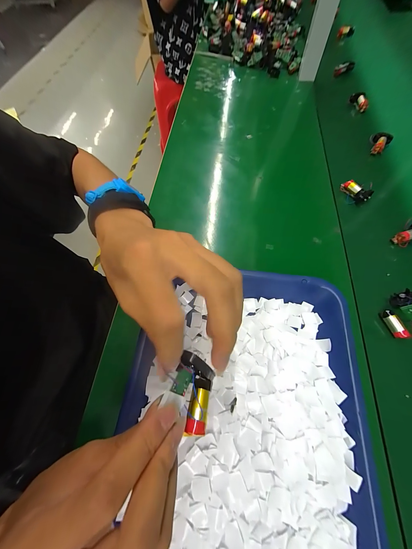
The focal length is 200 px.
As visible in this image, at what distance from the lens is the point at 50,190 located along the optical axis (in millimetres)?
241

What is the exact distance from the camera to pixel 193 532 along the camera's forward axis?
0.598 ft

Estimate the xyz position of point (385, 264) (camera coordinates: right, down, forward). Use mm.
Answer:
(653, -37, 733)

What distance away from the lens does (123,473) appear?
0.307ft

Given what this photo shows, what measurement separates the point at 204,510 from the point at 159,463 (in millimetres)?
142

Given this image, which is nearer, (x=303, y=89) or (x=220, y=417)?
(x=220, y=417)

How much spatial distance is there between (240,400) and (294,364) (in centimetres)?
8.1

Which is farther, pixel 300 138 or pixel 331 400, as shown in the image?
pixel 300 138

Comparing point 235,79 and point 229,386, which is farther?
point 235,79

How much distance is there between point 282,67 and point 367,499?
2.891 feet

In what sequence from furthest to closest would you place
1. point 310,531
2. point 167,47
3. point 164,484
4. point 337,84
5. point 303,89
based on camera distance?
point 167,47 → point 337,84 → point 303,89 → point 310,531 → point 164,484

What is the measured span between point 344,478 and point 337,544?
0.05 m

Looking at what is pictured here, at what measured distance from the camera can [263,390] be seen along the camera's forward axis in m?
0.22

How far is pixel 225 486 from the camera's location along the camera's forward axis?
18.7 cm

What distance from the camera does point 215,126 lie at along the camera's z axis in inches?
18.70

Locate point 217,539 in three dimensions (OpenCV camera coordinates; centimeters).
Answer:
(1.1, 23.8, 18.0)

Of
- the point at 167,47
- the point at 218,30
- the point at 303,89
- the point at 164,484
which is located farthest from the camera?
the point at 167,47

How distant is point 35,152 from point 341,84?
78.8 cm

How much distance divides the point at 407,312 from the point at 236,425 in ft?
0.80

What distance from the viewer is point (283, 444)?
0.20m

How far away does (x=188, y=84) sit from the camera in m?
0.56

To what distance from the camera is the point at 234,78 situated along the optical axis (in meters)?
0.56

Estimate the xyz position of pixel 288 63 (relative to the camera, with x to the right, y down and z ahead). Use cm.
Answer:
(23.0, -59.0, 56.2)
